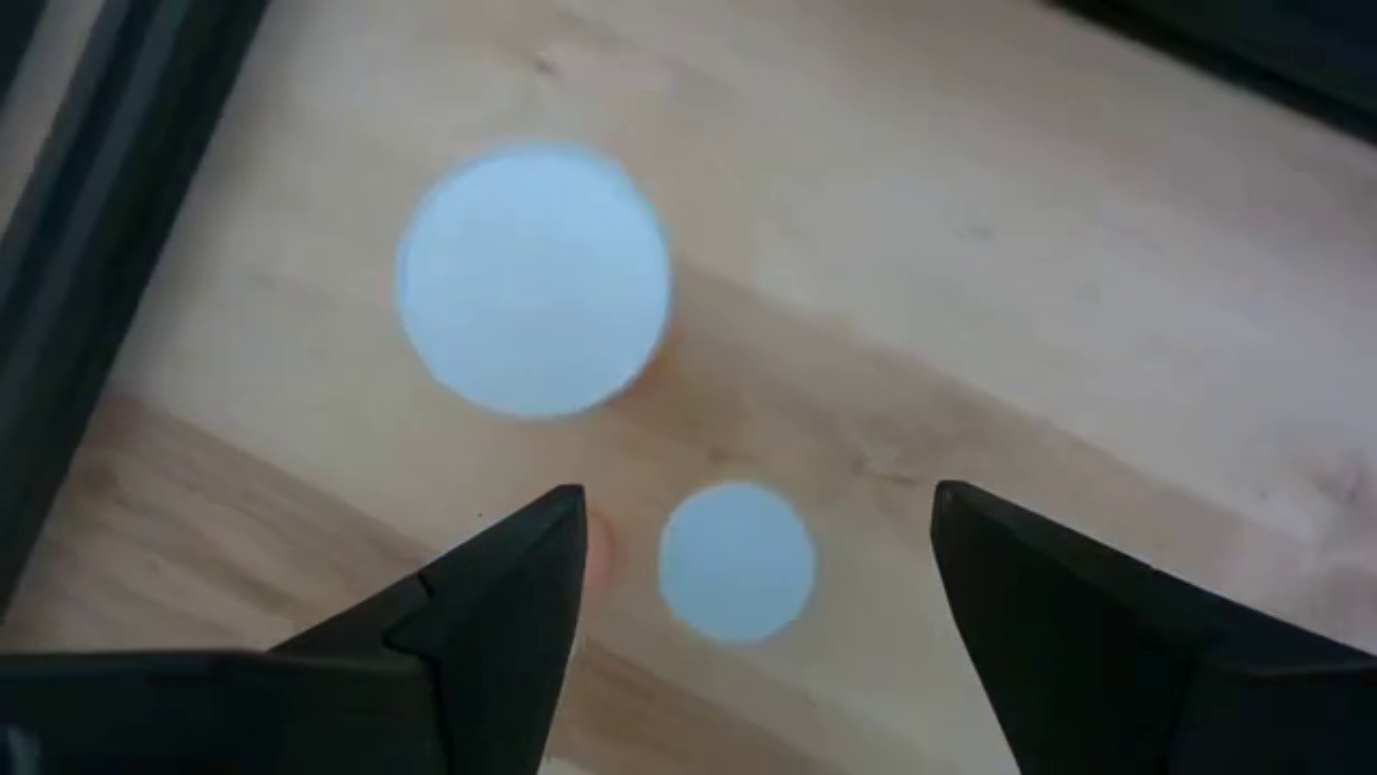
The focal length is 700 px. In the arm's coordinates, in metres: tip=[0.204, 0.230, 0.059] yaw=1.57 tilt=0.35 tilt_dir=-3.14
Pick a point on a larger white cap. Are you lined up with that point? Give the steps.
Larger white cap: pixel (530, 280)
Going straight down, the gripper lands at: (755, 508)
Offset right in the picture ≈ -0.036 m
Offset up in the picture ≈ 0.037 m
Picture right, in the arm's axes = (cos(yaw), sin(yaw)) = (cos(1.57), sin(1.57)) = (0.001, 1.000)
Picture up, in the arm's axes = (-sin(yaw), cos(yaw)) = (-1.000, 0.001)
Move = offset right × picture right + offset up × picture up = -0.036 × (0.001, 1.000) + 0.037 × (-1.000, 0.001) = (-0.037, -0.036) m
New position = tip + move = (0.204, 0.230) + (-0.037, -0.036) = (0.167, 0.194) m
Length of the move = √((-0.037)² + (-0.036)²) = 0.052 m
Lined up (within 0.02 m)? 0.052 ≥ 0.02, so no
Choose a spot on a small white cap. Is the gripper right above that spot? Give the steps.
Small white cap: pixel (734, 562)
Going straight down, the gripper lands at: (755, 508)
Offset right in the picture ≈ -0.003 m
Offset up in the picture ≈ -0.009 m
Picture right, in the arm's axes = (cos(yaw), sin(yaw)) = (cos(1.57), sin(1.57)) = (0.001, 1.000)
Picture up, in the arm's axes = (-sin(yaw), cos(yaw)) = (-1.000, 0.001)
Move = offset right × picture right + offset up × picture up = -0.003 × (0.001, 1.000) + (-0.009) × (-1.000, 0.001) = (0.009, -0.003) m
New position = tip + move = (0.204, 0.230) + (0.009, -0.003) = (0.213, 0.227) m
Length of the move = √(0.009² + (-0.003)²) = 0.009 m
Lined up (within 0.02 m)? 0.009 < 0.02, so yes
